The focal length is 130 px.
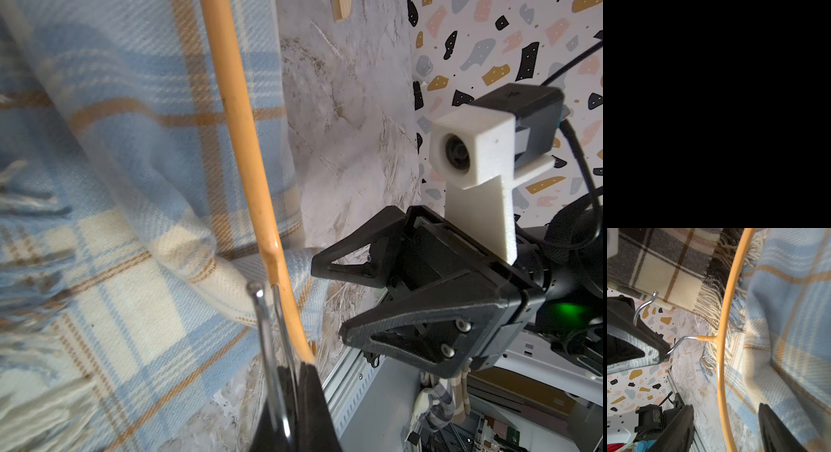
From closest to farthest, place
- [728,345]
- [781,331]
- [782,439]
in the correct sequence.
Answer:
[782,439] < [781,331] < [728,345]

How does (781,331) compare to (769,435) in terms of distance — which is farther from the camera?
(781,331)

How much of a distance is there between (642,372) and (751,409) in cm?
65.1

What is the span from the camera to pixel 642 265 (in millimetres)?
273

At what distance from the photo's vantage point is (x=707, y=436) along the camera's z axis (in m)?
0.335

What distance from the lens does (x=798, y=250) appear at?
0.150 m

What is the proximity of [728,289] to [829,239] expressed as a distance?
0.413ft

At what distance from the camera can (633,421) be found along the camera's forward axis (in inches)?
14.88

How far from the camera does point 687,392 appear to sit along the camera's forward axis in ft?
1.539

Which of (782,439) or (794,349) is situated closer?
(782,439)

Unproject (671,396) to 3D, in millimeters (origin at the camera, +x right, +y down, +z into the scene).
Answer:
(-225, 252, 614)

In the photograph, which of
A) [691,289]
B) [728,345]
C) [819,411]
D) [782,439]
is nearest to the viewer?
[782,439]

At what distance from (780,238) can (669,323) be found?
0.625 metres

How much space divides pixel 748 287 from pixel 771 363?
0.414 feet

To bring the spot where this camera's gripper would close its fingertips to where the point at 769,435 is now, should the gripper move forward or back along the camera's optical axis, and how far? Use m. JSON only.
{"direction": "back", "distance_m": 0.018}

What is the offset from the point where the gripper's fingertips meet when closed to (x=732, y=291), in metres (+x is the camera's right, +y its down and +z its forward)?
(0.005, -0.088, 0.009)

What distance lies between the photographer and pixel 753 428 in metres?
0.207

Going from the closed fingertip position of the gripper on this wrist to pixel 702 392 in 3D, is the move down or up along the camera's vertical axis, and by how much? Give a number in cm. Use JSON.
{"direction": "down", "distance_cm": 9.4}

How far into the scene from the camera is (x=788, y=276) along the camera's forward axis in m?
0.160

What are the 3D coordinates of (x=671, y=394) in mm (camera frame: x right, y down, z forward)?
(-221, 239, 609)

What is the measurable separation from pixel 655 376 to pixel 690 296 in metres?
0.571

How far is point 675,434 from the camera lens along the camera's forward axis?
68mm

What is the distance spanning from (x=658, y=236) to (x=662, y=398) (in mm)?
743

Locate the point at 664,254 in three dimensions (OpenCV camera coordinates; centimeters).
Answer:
(-11.6, -17.4, 27.9)

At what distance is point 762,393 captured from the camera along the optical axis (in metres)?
0.159

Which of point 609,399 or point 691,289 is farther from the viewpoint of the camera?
point 609,399

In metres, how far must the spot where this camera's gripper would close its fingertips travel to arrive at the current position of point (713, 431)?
0.268
